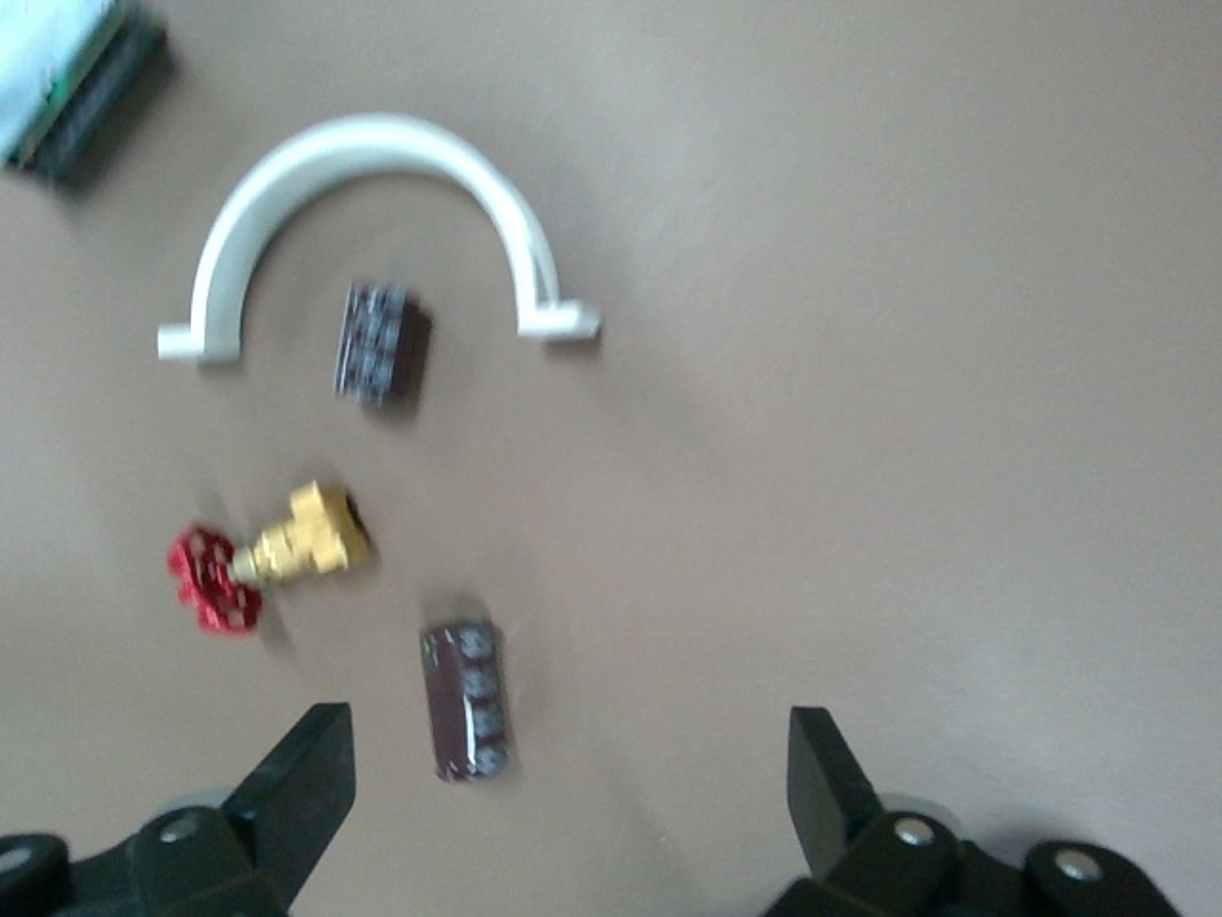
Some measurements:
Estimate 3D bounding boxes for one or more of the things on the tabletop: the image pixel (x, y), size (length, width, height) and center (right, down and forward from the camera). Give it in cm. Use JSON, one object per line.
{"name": "dark red cylinder", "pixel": [461, 667], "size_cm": [6.4, 2.9, 2.2], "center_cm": [-6.1, 10.2, 31.5]}
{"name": "brass valve", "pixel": [323, 533], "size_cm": [5.4, 3.8, 2.9], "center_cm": [-13.5, 3.8, 32.7]}
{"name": "white plastic arch", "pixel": [325, 155], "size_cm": [19.6, 10.9, 2.5], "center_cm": [-10.2, -10.0, 32.1]}

